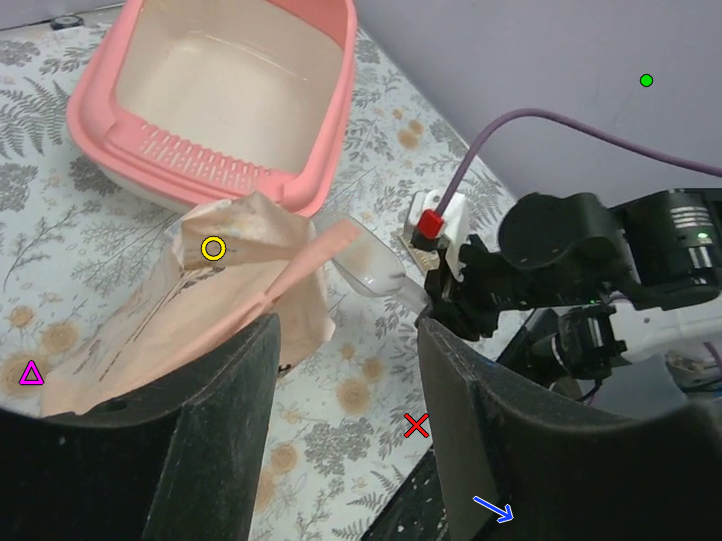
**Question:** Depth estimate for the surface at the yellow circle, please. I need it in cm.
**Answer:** 33.1 cm

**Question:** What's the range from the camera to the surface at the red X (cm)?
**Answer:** 53.5 cm

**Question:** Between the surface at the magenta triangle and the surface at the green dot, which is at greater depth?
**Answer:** The surface at the green dot

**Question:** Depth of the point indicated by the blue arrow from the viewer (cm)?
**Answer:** 6.9 cm

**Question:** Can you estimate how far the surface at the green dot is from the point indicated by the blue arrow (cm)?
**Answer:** 75.3 cm

